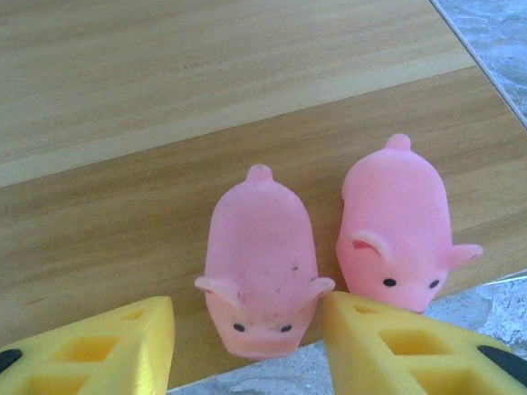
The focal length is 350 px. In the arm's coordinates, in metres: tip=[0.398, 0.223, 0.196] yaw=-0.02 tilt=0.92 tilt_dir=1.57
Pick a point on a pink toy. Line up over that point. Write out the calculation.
Pink toy: pixel (263, 285)
Where the gripper would land: (248, 311)
Gap right in the picture ≈ 0.004 m
Gap up in the picture ≈ 0.005 m
Picture right, in the arm's axes = (cos(yaw), sin(yaw)) = (cos(-0.02), sin(-0.02)) = (1.000, -0.020)
Picture up, in the arm's axes = (-sin(yaw), cos(yaw)) = (0.020, 1.000)
Move = gap right × picture right + gap up × picture up = 0.004 × (1.000, -0.020) + 0.005 × (0.020, 1.000) = (0.004, 0.005) m
Goal = tip + move = (0.398, 0.223) + (0.004, 0.005) = (0.402, 0.228) m
Length of the move = √(0.004² + 0.005²) = 0.006 m
Already lined up (within 0.02 m)? 0.006 < 0.02, so yes
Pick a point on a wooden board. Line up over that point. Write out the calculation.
Wooden board: pixel (123, 89)
Where the gripper would land: (248, 311)
Gap right in the picture ≈ -0.049 m
Gap up in the picture ≈ 0.088 m
Picture right, in the arm's axes = (cos(yaw), sin(yaw)) = (cos(-0.02), sin(-0.02)) = (1.000, -0.020)
Picture up, in the arm's axes = (-sin(yaw), cos(yaw)) = (0.020, 1.000)
Move = gap right × picture right + gap up × picture up = -0.049 × (1.000, -0.020) + 0.088 × (0.020, 1.000) = (-0.047, 0.089) m
Goal = tip + move = (0.398, 0.223) + (-0.047, 0.089) = (0.351, 0.312) m
Length of the move = √((-0.047)² + 0.089²) = 0.101 m
Already lined up (within 0.02 m)? 0.101 ≥ 0.02, so no
